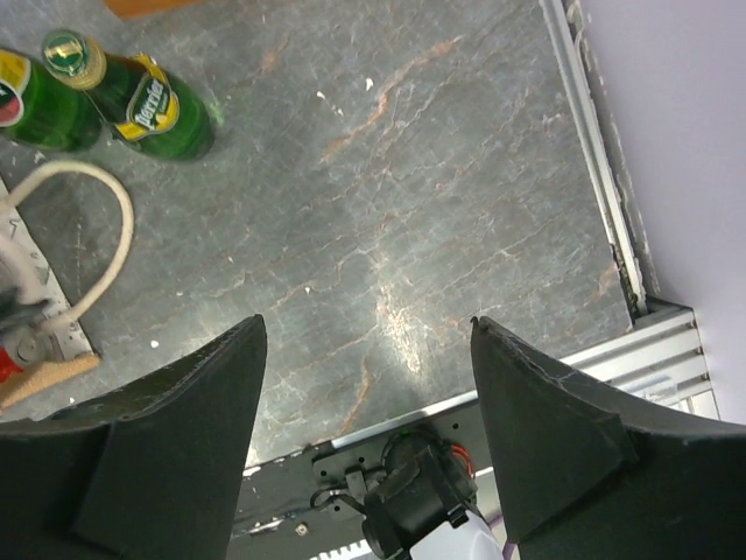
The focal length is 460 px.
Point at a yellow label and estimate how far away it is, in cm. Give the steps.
Location: (154, 104)
Endpoints: (143, 137), (160, 69)
Span in pixels = √((160 - 143)² + (137 - 69)²) = 70 px
True span ≈ 4.8 cm
Distance = focal length × true span / span in pixels = 460 × 4.8 / 70 = 31.5 cm
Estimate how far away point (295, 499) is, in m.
0.460
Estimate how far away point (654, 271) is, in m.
0.509
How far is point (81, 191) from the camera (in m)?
0.423
